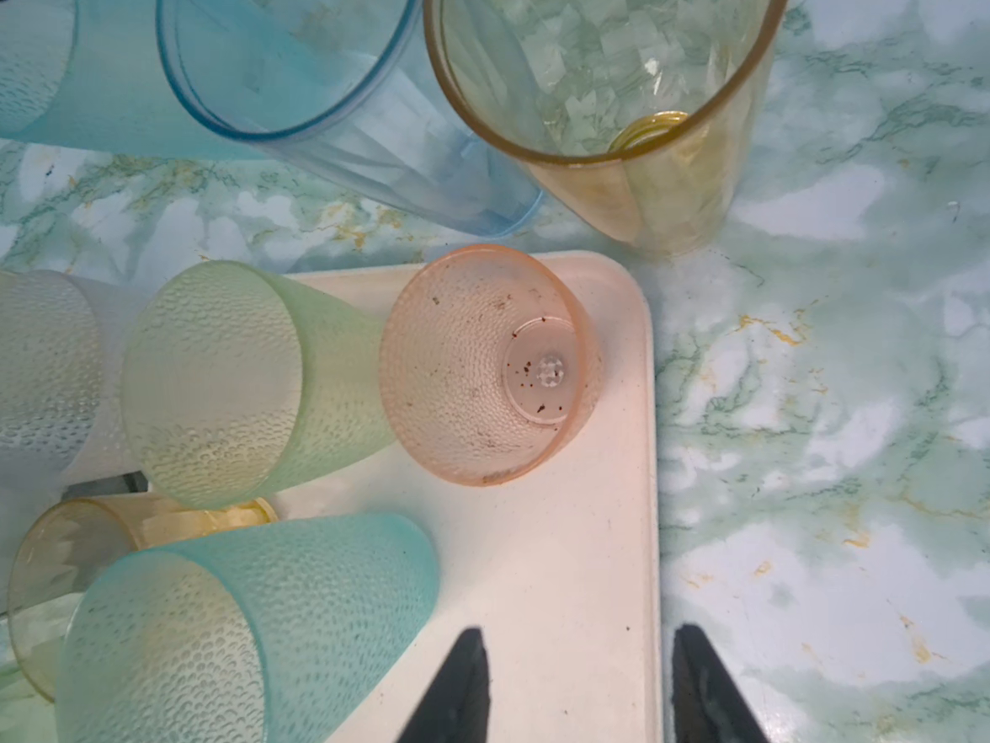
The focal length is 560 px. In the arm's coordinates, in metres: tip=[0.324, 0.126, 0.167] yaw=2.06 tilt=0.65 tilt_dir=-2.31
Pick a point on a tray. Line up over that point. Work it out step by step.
Tray: at (545, 543)
Where the gripper would land: (658, 514)
Offset right in the image: about -0.051 m
Offset up in the image: about -0.015 m
Image right, in the arm's axes = (cos(yaw), sin(yaw)) = (cos(2.06), sin(2.06)) = (-0.470, 0.883)
Image up, in the arm's axes = (-sin(yaw), cos(yaw)) = (-0.883, -0.470)
Move = offset right * image right + offset up * image up = -0.051 * (-0.470, 0.883) + (-0.015) * (-0.883, -0.470) = (0.037, -0.038) m
Target = tip + move = (0.324, 0.126) + (0.037, -0.038) = (0.361, 0.088) m
Length of the move = sqrt(0.037^2 + (-0.038)^2) = 0.053 m
Lined up before moving (within 0.02 m)? 0.053 >= 0.02, so no
